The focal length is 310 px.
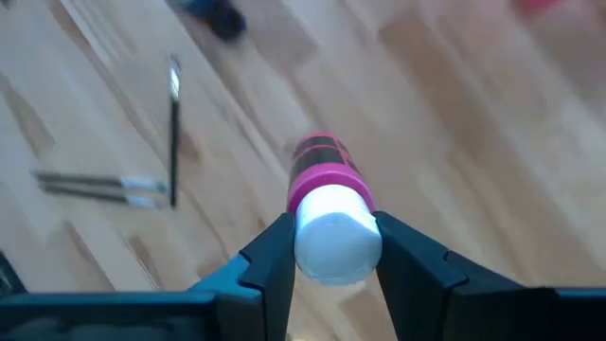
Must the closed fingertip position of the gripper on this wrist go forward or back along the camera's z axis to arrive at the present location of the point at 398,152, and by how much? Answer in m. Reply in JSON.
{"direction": "forward", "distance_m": 0.152}

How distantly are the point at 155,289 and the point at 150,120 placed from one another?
16.9 centimetres

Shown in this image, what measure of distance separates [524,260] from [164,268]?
1.070 feet

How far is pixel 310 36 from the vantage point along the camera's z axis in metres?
0.269

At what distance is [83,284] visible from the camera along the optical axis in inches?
12.63

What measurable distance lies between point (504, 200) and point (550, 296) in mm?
249

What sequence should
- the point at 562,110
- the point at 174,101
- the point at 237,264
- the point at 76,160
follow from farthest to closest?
the point at 76,160 → the point at 174,101 → the point at 562,110 → the point at 237,264

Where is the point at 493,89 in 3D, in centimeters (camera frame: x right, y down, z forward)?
(14.9, -6.5, 24.6)

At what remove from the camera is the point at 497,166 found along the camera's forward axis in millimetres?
249

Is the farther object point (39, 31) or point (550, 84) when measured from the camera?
point (39, 31)

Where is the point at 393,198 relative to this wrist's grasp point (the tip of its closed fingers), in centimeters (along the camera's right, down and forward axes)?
(6.2, 0.6, 15.5)

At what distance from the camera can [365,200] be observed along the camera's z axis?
0.353 feet

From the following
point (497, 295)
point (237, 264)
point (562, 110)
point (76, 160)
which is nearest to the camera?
point (497, 295)

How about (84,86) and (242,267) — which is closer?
(242,267)

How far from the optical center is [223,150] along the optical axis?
0.943 ft

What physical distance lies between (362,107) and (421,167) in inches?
2.81

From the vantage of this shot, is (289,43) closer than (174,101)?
Yes

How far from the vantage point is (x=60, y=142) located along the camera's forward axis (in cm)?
31.7

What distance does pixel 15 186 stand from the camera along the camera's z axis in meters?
0.328

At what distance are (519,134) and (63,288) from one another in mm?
465

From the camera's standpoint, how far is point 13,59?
32.0 cm

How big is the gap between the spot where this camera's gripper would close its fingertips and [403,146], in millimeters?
171

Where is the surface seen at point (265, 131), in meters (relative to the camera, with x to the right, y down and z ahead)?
(-0.040, -0.035, 0.280)

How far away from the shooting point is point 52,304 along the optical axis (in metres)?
0.034

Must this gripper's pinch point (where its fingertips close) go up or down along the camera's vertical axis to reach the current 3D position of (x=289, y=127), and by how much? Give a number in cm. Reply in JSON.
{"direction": "up", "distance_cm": 5.7}

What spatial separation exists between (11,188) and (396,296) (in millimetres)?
424

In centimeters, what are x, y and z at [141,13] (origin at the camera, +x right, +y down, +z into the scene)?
(-16.2, -15.1, 29.4)
